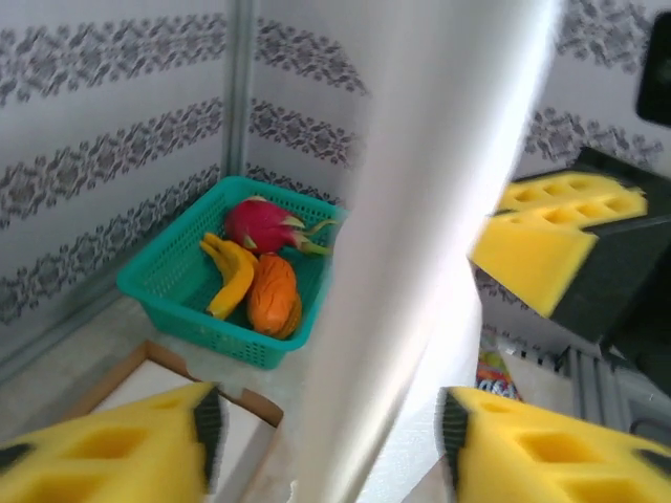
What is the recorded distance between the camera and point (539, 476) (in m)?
0.058

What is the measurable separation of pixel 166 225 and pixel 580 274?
72.4 centimetres

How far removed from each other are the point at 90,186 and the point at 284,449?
43.4 centimetres

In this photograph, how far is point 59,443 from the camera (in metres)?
0.066

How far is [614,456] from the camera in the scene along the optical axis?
63 millimetres

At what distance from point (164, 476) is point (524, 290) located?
0.426 ft

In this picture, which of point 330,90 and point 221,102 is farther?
point 221,102

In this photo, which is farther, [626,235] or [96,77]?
[96,77]

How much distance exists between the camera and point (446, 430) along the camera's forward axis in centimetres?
9.7

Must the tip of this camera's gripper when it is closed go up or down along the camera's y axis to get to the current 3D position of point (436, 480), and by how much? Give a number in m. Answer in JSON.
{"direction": "down", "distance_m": 0.247}

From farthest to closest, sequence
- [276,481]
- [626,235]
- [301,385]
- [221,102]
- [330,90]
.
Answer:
[221,102]
[330,90]
[301,385]
[276,481]
[626,235]

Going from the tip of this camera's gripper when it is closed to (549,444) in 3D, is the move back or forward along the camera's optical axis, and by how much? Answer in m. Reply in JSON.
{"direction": "back", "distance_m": 0.021}

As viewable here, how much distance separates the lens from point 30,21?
0.415 m

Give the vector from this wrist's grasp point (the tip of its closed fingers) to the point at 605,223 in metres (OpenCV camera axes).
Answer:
(0.093, -0.045, 0.045)

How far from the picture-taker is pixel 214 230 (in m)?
0.736

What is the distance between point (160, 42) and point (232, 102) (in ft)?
0.636

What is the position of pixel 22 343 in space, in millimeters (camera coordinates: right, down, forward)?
(-415, 120, 552)

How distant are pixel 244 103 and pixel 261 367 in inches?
18.96

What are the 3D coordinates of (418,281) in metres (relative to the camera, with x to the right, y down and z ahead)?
(0.021, 0.006, 0.095)

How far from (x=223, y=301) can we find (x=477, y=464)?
52.2 cm

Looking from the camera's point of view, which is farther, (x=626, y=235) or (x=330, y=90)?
(x=330, y=90)

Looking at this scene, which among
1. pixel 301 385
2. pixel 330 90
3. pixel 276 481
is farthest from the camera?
pixel 330 90

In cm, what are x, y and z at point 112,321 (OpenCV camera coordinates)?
(-31.8, 9.8, 60.4)

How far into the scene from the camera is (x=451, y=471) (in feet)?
0.305

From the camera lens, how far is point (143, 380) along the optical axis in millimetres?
533

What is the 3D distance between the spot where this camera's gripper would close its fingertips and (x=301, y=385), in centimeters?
51.2

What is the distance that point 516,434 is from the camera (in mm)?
69
